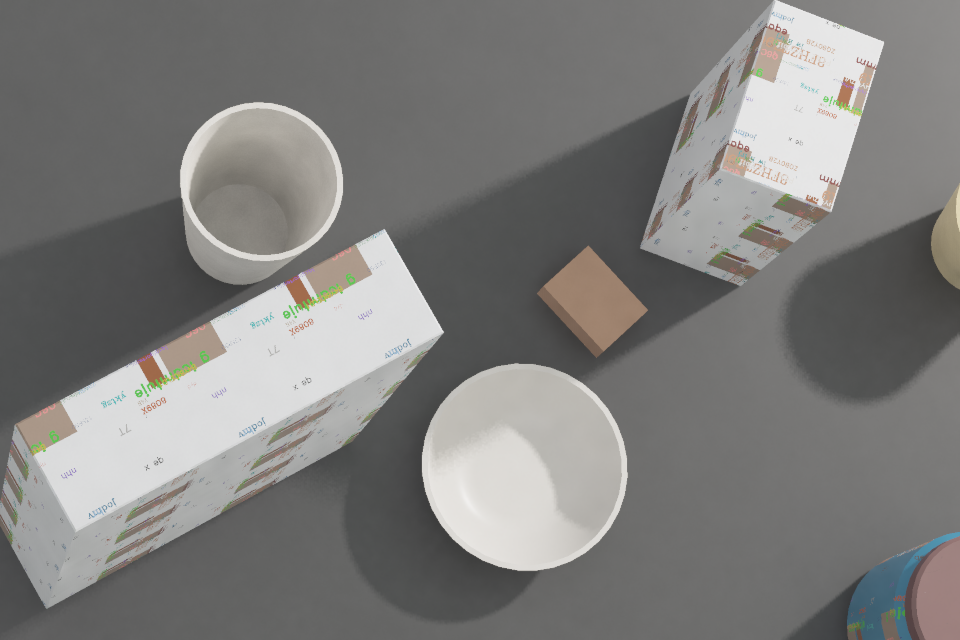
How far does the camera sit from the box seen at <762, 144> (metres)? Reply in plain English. Its depth is about 1.51 m.
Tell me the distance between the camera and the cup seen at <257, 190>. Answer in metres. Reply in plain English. Approximately 1.63 m.
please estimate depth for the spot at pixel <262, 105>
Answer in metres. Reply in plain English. Approximately 1.53 m.
